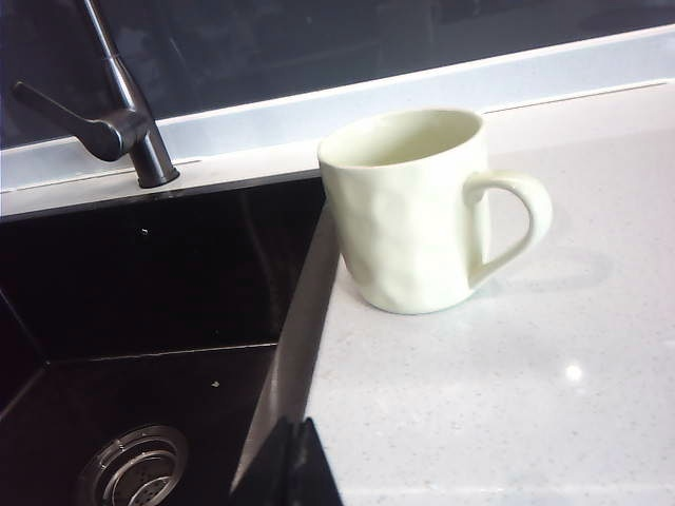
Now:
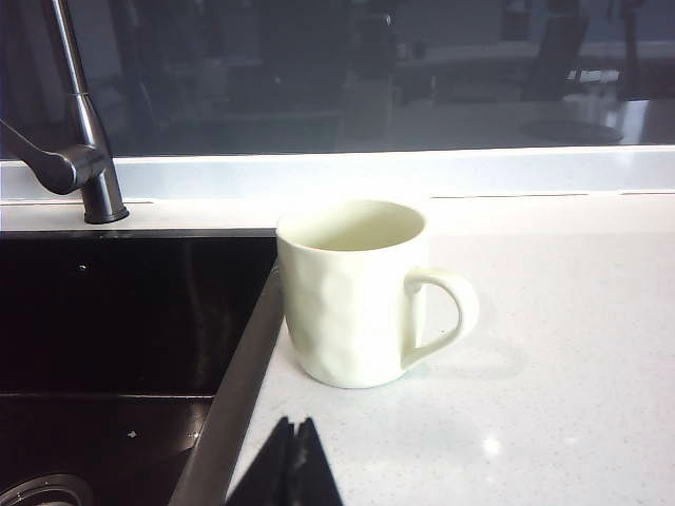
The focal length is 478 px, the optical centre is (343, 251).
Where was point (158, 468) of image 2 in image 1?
[243, 412]
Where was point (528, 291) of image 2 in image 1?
[607, 194]
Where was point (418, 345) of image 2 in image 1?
[485, 260]
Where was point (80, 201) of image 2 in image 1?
[132, 169]
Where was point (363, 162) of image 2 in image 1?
[407, 85]
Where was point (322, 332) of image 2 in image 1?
[379, 257]
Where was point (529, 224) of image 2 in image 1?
[601, 123]
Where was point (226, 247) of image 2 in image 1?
[276, 193]
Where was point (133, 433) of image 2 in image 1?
[216, 383]
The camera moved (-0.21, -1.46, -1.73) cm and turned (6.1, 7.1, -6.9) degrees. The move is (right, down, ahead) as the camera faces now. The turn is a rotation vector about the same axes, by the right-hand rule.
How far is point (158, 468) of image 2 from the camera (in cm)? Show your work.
In image 1: (243, 412)
Lens distortion: small
Without the rotation = (243, 412) rotated by (-6.1, -7.1, 6.9) degrees = (150, 460)
Disparity in x = 150 - 158 = -8 px, too small to triangulate
Depth ≈ 47.8 cm
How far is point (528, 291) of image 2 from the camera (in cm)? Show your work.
In image 1: (607, 194)
Lens distortion: small
Without the rotation = (607, 194) rotated by (-6.1, -7.1, 6.9) degrees = (535, 274)
Disparity in y = 274 - 291 = -17 px
Pixels from centre = 274 - 251 = 23 px
Depth = (focal length · move down - pixels from centre · move ahead) / disparity = (478 · (-1.46) - 23 · (-1.73)) / (-17) = (-697.88 - (-39.79)) / (-17) = -658.09 / (-17) = 38.7 cm
